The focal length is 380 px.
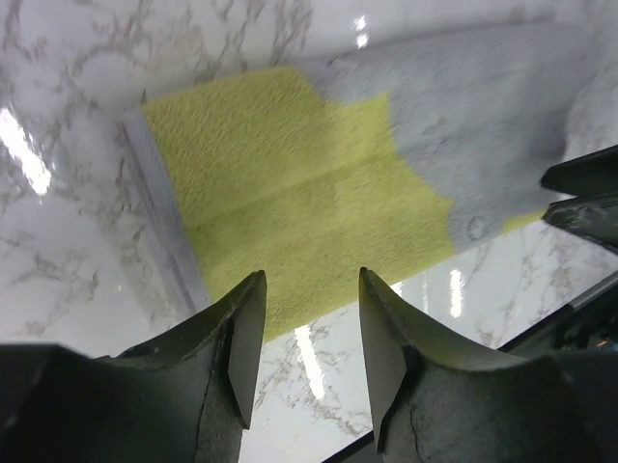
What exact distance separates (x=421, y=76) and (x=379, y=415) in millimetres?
147

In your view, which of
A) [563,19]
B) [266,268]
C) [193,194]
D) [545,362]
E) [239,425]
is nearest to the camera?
[545,362]

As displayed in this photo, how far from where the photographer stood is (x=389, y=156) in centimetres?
19.1

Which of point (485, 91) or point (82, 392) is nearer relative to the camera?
point (82, 392)

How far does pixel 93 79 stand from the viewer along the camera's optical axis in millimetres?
138

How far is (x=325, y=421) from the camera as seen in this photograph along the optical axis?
27.7 cm

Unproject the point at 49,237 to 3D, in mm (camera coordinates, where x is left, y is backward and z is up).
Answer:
(107, -151, -2)

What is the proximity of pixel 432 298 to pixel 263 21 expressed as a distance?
8.43 inches

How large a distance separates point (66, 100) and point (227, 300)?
98 mm

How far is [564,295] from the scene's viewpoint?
381mm

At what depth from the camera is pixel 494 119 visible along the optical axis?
211mm

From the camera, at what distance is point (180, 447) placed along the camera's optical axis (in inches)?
2.59

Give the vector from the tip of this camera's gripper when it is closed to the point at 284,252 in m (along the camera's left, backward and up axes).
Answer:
(0.013, -0.032, 0.009)

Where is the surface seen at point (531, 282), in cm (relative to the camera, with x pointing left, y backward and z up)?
(-19.6, -34.0, -4.4)

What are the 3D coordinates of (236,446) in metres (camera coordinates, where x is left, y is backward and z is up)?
(0.021, -0.100, -0.057)

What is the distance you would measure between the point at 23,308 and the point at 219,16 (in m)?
0.144

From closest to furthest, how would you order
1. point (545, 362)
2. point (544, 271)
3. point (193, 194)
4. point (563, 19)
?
point (545, 362) → point (193, 194) → point (563, 19) → point (544, 271)

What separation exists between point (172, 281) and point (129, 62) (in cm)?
9.7

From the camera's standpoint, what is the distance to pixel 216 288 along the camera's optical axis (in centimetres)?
17.3

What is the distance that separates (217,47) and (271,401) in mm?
206

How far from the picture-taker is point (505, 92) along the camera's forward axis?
0.669ft

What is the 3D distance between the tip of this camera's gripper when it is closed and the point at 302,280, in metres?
0.042

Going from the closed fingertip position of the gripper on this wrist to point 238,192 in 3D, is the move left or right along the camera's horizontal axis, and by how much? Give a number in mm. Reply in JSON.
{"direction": "left", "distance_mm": 30}

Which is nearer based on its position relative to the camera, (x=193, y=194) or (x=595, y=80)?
(x=193, y=194)

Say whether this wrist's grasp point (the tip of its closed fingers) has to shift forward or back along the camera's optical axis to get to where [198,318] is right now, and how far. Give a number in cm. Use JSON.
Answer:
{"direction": "back", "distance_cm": 5.2}

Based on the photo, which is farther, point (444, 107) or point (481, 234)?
point (481, 234)

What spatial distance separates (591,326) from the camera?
1.352ft
